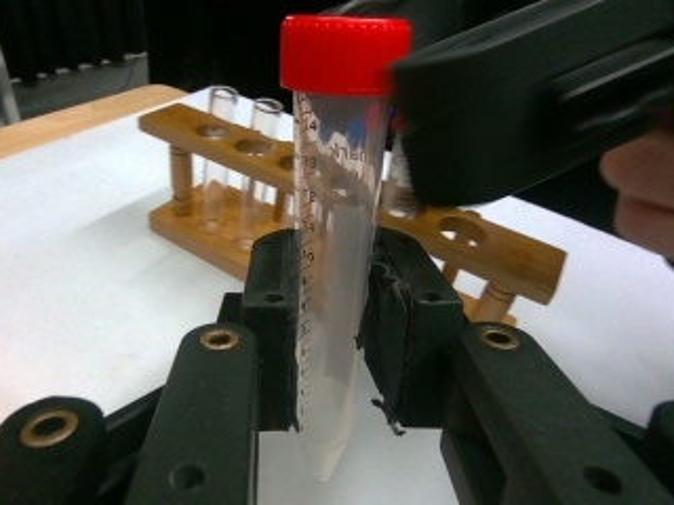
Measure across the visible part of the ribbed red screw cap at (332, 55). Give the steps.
Real size: about 1.8 cm
Edges: (282, 53), (402, 58)
Size in the image = sqrt((402 - 282)^2 + (58 - 53)^2) = 120 px
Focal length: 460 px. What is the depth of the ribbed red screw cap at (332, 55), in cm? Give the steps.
Distance from the camera = focal length * real size / size in the image = 460 * 1.8 / 120 = 6.9 cm
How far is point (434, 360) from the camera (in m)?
0.076
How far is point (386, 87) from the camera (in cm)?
6.6
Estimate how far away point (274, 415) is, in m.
0.080
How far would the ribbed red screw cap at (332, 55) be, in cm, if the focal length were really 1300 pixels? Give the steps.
Distance from the camera = focal length * real size / size in the image = 1300 * 1.8 / 120 = 19.5 cm
